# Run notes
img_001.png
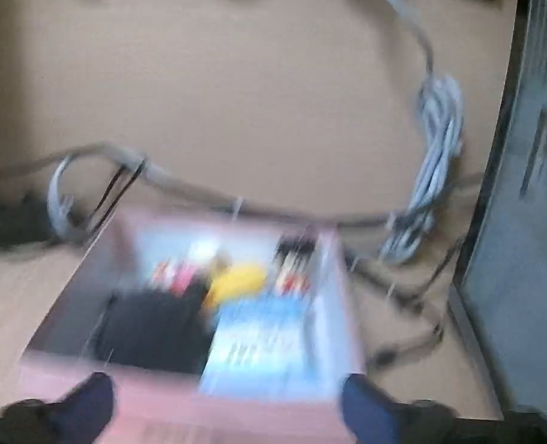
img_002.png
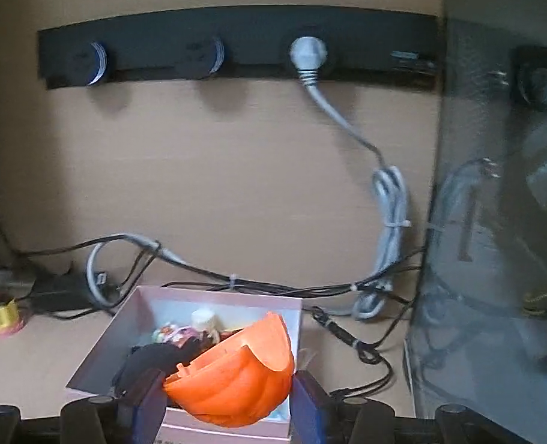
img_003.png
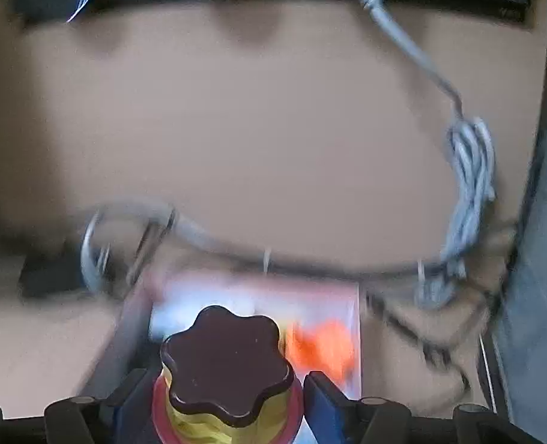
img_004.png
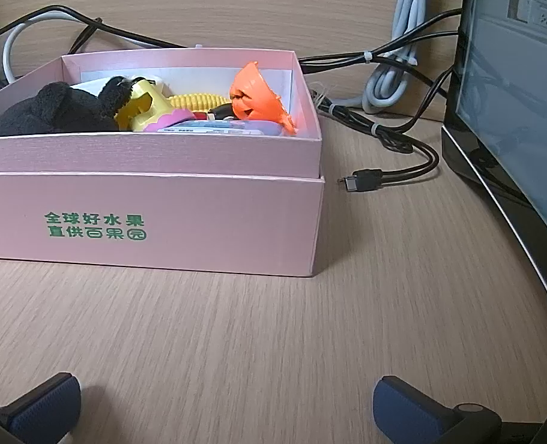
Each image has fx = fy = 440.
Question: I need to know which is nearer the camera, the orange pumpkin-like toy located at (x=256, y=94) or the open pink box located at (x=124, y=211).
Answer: the open pink box

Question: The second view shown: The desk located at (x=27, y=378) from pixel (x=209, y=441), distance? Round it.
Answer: 25 centimeters

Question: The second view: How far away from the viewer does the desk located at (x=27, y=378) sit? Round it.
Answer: 43 centimeters

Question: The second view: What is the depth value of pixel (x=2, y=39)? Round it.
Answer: 53 centimeters

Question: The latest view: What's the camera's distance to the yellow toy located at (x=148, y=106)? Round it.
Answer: 25 centimeters

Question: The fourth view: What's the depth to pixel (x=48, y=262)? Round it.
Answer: 21 centimeters

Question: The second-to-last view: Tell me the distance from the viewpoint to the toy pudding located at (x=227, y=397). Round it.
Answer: 11 centimeters

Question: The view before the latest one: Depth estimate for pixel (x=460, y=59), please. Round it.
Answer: 35 centimeters

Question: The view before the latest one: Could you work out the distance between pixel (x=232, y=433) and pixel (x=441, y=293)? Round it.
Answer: 36 centimeters

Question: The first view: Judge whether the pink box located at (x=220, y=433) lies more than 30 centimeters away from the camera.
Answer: no

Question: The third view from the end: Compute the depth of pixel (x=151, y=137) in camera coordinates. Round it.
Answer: 55 centimeters

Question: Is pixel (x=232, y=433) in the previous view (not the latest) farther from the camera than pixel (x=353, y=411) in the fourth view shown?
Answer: no

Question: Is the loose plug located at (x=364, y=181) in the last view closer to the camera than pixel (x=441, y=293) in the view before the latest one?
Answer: yes

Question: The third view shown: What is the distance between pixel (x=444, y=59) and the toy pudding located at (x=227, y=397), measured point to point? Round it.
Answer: 35 centimeters

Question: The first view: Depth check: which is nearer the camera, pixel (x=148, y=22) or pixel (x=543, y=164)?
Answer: pixel (x=543, y=164)

